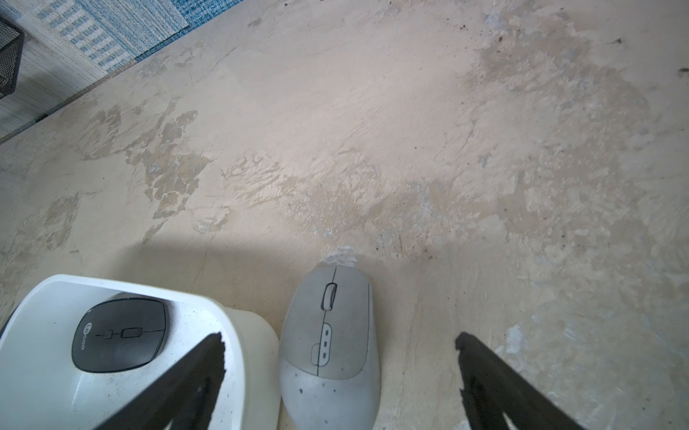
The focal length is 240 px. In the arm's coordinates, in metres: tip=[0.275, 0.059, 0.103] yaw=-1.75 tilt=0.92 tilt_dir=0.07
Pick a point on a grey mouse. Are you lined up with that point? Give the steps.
Grey mouse: pixel (329, 335)
Where the gripper would land, going straight down: (373, 342)
Offset right in the picture: about -0.026 m
Offset up in the picture: about 0.003 m
Picture right, in the arm's axes = (cos(yaw), sin(yaw)) = (cos(-1.75), sin(-1.75)) = (-0.178, -0.984)
Picture up, in the arm's axes = (-sin(yaw), cos(yaw)) = (0.984, -0.178)
Move = offset right * picture right + offset up * picture up = -0.026 * (-0.178, -0.984) + 0.003 * (0.984, -0.178) = (0.008, 0.025) m
New position = tip + move = (0.275, 0.059) + (0.008, 0.025) = (0.283, 0.084) m
Length of the move = sqrt(0.008^2 + 0.025^2) = 0.026 m
Lined up (within 0.02 m)? 0.026 >= 0.02, so no
